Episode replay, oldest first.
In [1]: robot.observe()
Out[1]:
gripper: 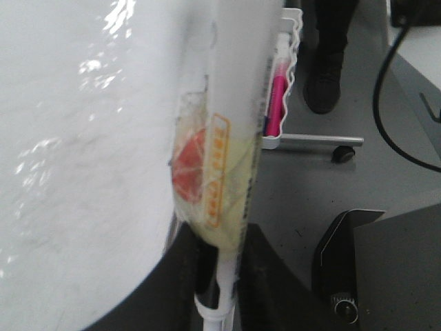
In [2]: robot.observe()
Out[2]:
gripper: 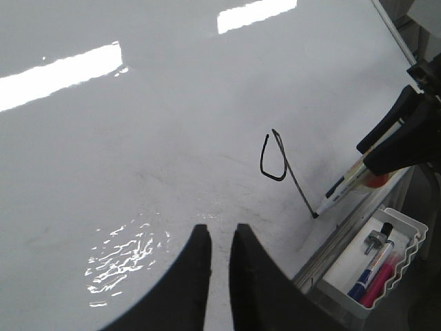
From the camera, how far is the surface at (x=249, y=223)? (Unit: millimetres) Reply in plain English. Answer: Around 320 millimetres.
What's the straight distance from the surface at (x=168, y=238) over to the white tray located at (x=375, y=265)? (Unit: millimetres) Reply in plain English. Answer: Around 390 millimetres.
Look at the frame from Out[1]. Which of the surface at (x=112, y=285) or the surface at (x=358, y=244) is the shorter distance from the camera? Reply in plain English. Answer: The surface at (x=112, y=285).
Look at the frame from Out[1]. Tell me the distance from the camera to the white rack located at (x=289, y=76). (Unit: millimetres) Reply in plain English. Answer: Approximately 463 millimetres.
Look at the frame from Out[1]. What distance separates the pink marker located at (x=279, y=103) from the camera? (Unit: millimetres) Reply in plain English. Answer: Roughly 431 millimetres.
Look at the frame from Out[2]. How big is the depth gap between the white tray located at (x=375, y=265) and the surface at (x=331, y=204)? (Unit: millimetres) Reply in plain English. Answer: About 148 millimetres further away.
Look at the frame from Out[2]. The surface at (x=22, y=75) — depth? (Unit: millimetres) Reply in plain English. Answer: 251 millimetres, roughly.
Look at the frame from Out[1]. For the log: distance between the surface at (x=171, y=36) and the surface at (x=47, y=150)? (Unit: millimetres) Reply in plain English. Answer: About 122 millimetres, straight-line.
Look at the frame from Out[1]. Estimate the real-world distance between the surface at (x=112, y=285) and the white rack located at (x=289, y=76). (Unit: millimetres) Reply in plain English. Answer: Roughly 363 millimetres in a straight line.
